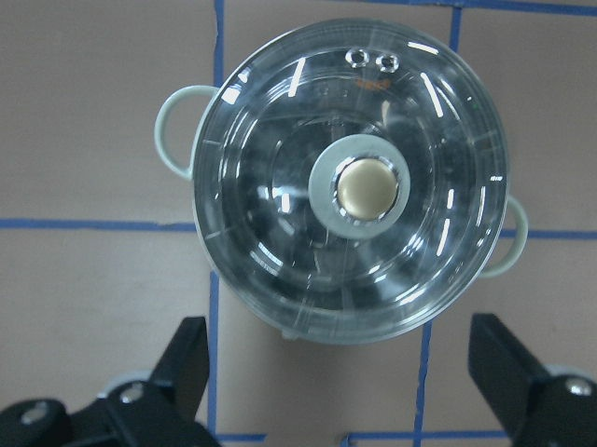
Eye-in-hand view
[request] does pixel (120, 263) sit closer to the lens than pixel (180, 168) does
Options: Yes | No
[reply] No
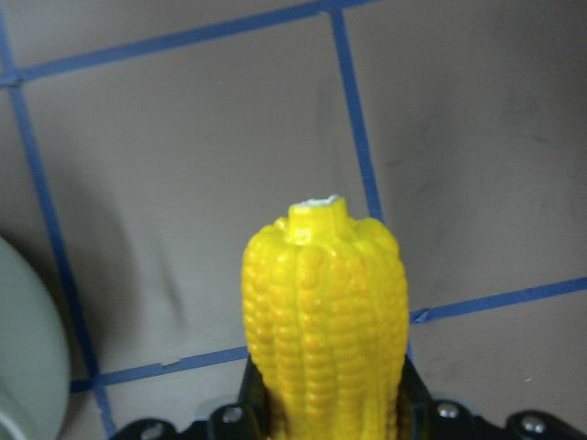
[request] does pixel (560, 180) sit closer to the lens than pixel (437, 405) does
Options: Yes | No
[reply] No
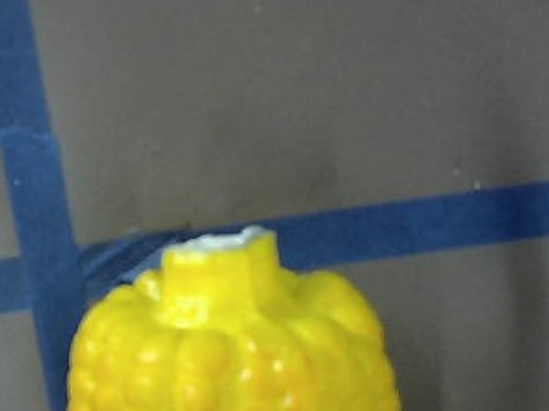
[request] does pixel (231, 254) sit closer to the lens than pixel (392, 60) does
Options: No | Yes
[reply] Yes
